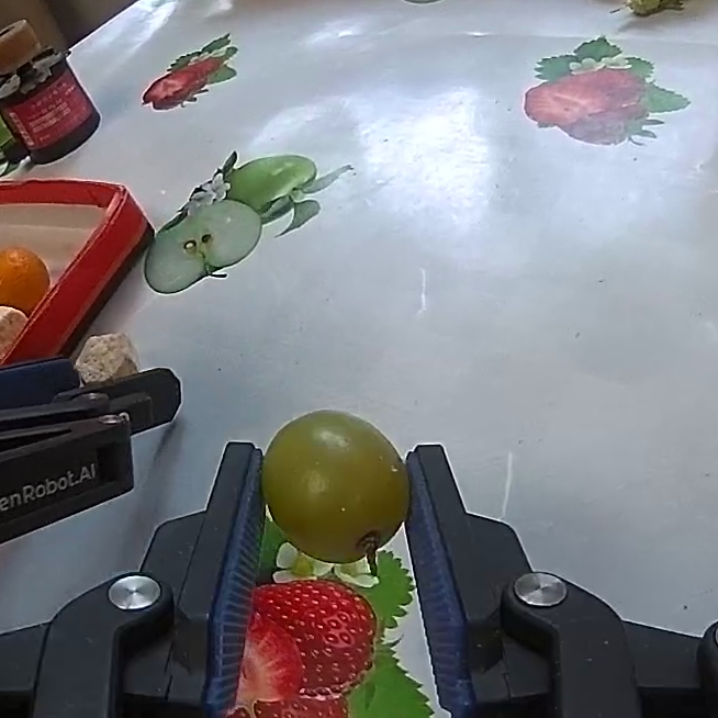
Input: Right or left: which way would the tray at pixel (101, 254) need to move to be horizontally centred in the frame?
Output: right
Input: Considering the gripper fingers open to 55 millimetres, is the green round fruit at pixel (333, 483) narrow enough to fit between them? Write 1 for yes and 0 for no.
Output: 1
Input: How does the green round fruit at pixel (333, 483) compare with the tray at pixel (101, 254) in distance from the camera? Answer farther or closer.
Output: closer
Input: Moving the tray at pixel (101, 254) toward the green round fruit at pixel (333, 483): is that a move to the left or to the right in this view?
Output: right
